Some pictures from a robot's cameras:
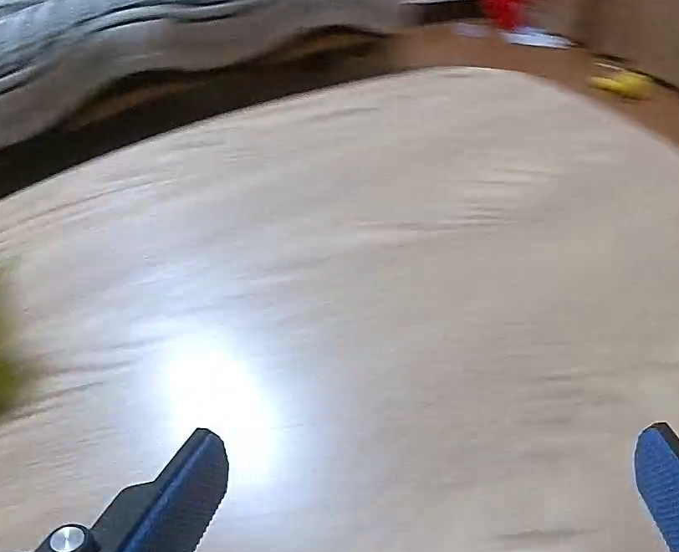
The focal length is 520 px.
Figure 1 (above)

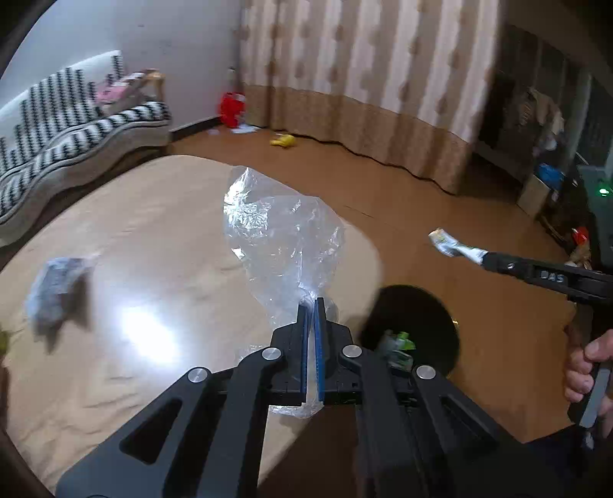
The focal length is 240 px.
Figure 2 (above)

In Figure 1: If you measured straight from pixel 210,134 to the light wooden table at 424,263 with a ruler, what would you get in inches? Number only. 9.1
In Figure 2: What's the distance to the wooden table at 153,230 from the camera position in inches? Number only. 10.6
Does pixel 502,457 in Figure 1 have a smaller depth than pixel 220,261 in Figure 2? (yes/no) Yes
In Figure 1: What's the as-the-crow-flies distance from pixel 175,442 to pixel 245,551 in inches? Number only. 2.4
